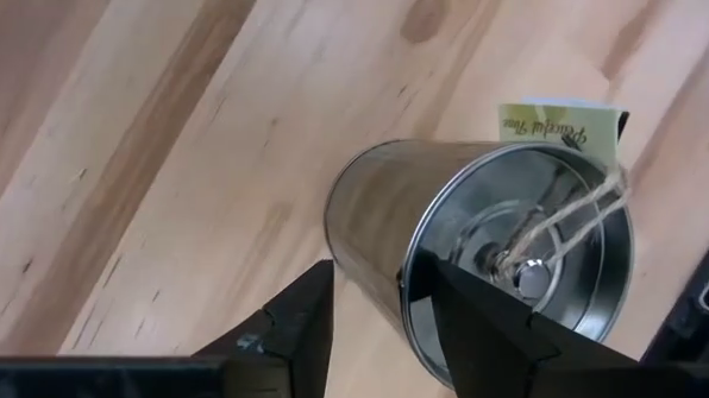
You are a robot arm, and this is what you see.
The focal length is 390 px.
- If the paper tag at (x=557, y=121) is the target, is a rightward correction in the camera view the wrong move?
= no
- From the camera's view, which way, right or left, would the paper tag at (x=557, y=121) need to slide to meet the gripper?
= left
